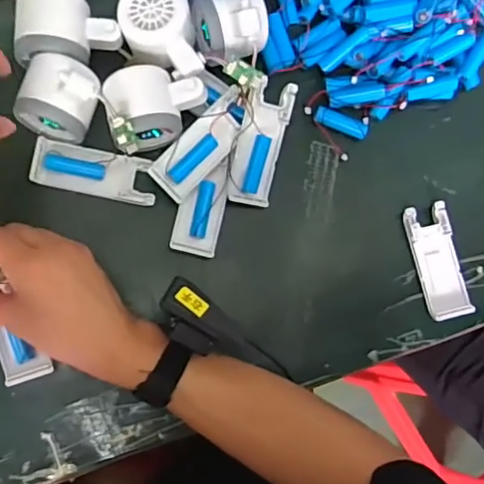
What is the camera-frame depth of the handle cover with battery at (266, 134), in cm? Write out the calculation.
Edges: (266, 76), (233, 203)
Real size across the line of sight ≈ 11.1 cm
Size in pixels = √((266 - 233)² + (203 - 76)²) = 131 px
Focal length ≈ 560 px
Depth = focal length · real size / size in pixels = 560 · 11.1 / 131 = 47.5 cm
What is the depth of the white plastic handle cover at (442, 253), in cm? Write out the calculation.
Edges: (412, 206), (445, 321)
Real size across the line of sight ≈ 10.8 cm
Size in pixels = √((445 - 412)² + (321 - 206)²) = 120 px
Depth = focal length · real size / size in pixels = 560 · 10.8 / 120 = 50.4 cm
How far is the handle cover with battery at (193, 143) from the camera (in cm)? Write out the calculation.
Edges: (150, 176), (239, 90)
Real size across the line of sight ≈ 10.6 cm
Size in pixels = √((239 - 150)² + (176 - 90)²) = 124 px
Depth = focal length · real size / size in pixels = 560 · 10.6 / 124 = 47.9 cm
